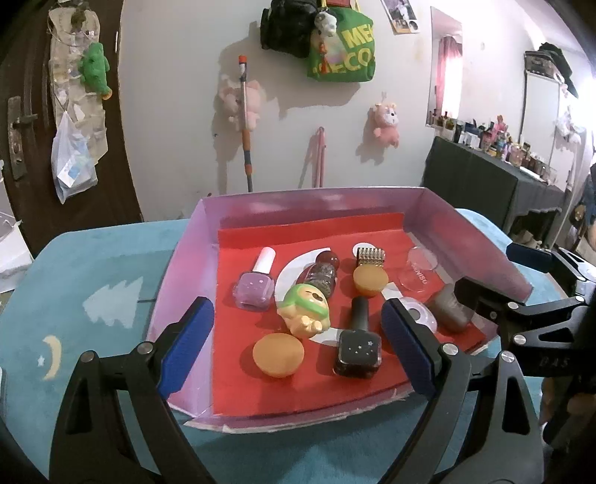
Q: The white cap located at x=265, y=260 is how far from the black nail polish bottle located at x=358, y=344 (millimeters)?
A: Roughly 131 millimeters in a straight line.
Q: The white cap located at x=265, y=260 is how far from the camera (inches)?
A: About 9.6 inches from the camera.
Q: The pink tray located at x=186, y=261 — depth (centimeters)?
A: I'd estimate 18.8 centimeters.
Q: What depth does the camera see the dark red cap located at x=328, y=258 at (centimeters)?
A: I'd say 23.9 centimeters.
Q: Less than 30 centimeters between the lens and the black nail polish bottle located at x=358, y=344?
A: yes
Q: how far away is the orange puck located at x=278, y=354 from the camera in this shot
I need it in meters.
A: 0.152 meters, roughly.
